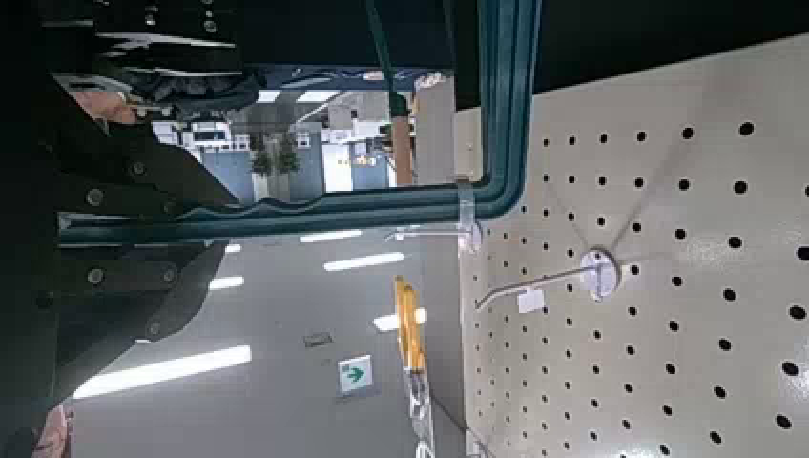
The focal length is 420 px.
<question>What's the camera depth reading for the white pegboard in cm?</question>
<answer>~22.8 centimetres</answer>
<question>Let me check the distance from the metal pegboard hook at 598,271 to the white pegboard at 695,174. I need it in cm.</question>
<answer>~9.4 centimetres</answer>
